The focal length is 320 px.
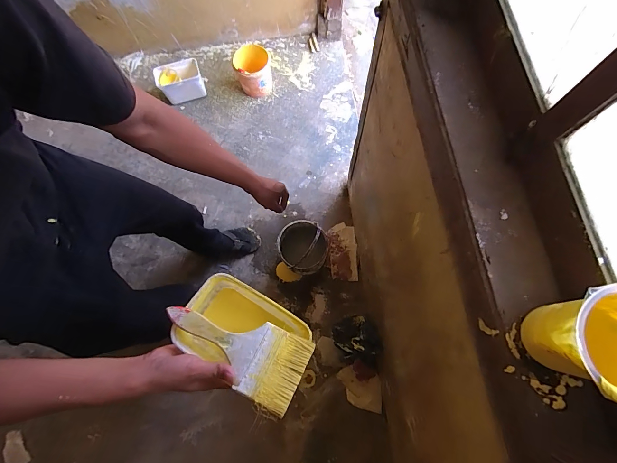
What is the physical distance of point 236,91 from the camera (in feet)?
5.12

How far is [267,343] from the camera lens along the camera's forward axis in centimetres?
43.2

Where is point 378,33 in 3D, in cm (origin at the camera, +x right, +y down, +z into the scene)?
(14.1, -39.8, 63.8)

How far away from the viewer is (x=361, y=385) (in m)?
1.17

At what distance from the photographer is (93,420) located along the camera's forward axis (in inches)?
46.60

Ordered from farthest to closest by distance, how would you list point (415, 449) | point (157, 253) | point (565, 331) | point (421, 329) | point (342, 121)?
point (342, 121), point (157, 253), point (415, 449), point (421, 329), point (565, 331)

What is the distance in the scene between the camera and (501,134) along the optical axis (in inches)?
17.13

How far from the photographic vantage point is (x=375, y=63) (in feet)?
2.29

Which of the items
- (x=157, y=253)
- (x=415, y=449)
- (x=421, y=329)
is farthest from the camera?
(x=157, y=253)

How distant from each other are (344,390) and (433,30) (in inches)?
44.71

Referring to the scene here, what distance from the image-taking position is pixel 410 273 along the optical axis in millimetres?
680

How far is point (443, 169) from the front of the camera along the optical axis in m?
0.45

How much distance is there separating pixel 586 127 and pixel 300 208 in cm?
111.1

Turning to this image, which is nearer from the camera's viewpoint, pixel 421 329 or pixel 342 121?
pixel 421 329

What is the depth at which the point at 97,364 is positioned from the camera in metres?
0.42

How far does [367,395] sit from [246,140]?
119.1 centimetres

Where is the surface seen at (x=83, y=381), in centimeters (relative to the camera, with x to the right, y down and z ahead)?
(-27.9, 18.6, 39.2)

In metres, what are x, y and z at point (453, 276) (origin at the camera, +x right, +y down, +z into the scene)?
(0.207, 0.065, 0.454)

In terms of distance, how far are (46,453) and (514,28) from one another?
182.6 cm

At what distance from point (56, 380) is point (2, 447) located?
4.254 ft

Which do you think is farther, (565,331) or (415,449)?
(415,449)

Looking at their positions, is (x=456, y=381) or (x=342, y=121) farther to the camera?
(x=342, y=121)

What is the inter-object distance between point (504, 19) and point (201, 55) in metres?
1.59
